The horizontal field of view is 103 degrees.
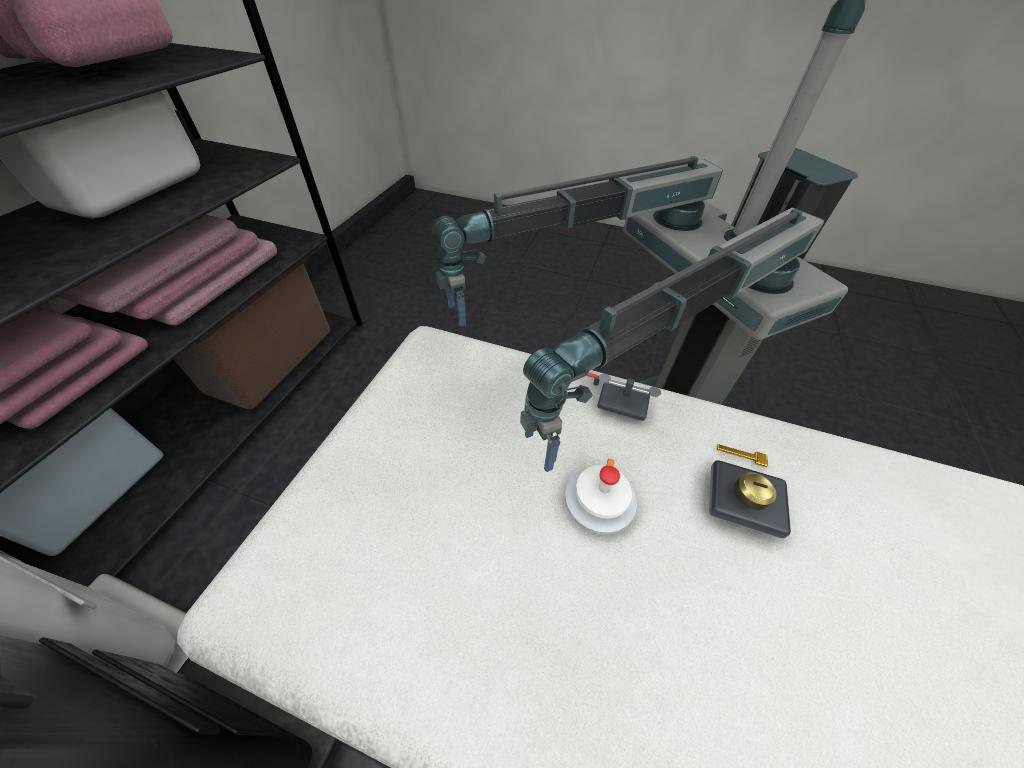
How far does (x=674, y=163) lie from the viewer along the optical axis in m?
1.120

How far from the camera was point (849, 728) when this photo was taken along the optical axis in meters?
0.686

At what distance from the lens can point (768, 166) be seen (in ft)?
3.422

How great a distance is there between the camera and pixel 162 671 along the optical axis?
1101mm

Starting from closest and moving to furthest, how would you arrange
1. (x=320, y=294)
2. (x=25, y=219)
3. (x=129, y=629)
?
(x=129, y=629) < (x=25, y=219) < (x=320, y=294)

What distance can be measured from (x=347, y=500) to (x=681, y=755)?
30.65 inches

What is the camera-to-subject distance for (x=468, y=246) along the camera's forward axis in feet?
10.683

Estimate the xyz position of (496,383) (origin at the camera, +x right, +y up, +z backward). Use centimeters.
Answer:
(-4.4, 0.1, -117.7)

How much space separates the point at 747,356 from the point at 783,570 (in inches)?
34.02

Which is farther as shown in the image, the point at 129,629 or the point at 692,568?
the point at 129,629

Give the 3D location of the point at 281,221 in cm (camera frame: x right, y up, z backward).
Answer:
(-150.4, 106.0, -267.7)

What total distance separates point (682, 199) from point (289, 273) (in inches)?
70.94

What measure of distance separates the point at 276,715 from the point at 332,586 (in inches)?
33.76

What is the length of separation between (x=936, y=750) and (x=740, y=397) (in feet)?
5.841

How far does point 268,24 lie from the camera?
2254mm

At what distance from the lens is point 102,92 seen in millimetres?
1219

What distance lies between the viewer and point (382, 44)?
3.097m

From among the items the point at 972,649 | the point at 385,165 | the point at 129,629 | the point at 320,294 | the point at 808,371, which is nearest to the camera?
the point at 972,649

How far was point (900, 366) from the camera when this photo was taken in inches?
96.61

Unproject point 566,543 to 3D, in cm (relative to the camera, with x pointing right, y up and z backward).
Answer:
(11.7, -34.2, -88.0)

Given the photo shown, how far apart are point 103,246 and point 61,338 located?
1.057 feet

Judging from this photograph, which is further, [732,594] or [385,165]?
[385,165]

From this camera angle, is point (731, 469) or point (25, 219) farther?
point (25, 219)
